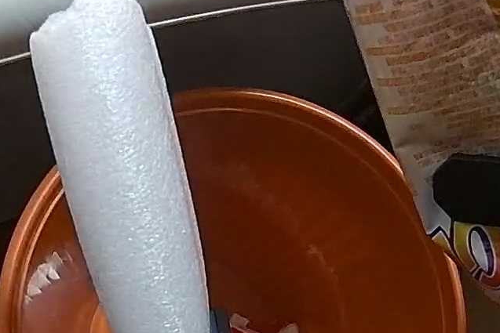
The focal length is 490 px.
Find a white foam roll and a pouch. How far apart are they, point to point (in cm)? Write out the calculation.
White foam roll: pixel (132, 203), depth ≈ 7.3 cm
Pouch: pixel (473, 68), depth ≈ 8.8 cm
Difference across the image ≈ 7.7 cm
Depth difference = 8.8 - 7.3 = 1.5 cm
Distance = √(difference across the image² + depth difference²) = √(7.7² + 1.5²) = 7.8 cm
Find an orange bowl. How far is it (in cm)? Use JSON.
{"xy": [315, 203], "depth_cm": 29.4}
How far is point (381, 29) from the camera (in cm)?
9.7
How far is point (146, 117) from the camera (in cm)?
7.5
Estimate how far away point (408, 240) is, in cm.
25.0
